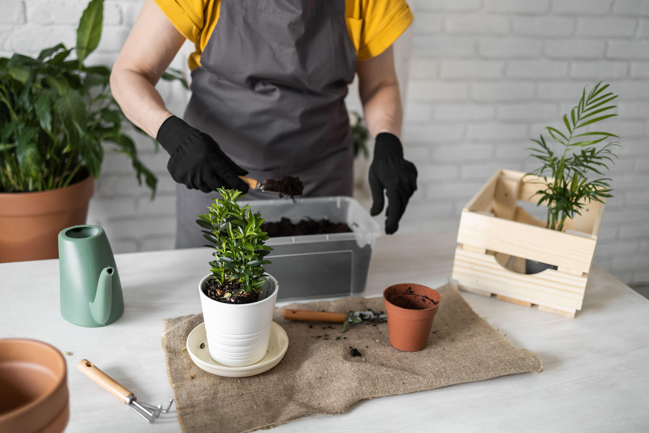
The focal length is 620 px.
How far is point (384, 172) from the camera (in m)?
1.426
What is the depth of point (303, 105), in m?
1.507
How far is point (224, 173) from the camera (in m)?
1.295
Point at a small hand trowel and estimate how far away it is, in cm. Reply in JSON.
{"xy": [337, 316], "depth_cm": 118.6}
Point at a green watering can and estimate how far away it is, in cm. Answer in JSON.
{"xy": [88, 277], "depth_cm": 111.1}
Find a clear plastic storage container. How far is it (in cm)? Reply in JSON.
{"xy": [320, 250], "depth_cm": 126.7}
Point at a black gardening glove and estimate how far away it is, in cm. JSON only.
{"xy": [391, 179], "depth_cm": 141.4}
